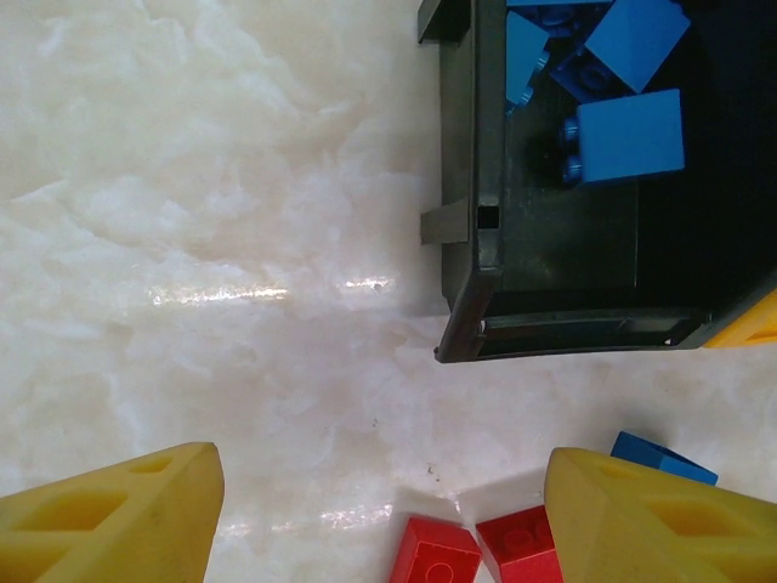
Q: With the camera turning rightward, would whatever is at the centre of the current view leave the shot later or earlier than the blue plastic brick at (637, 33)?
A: earlier
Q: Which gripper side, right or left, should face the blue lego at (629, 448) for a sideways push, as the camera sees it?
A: right
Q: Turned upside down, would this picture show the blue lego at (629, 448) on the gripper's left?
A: yes
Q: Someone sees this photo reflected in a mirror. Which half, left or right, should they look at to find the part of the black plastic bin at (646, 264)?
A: left
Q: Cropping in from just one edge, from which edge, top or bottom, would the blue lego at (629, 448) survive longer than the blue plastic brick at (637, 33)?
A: top
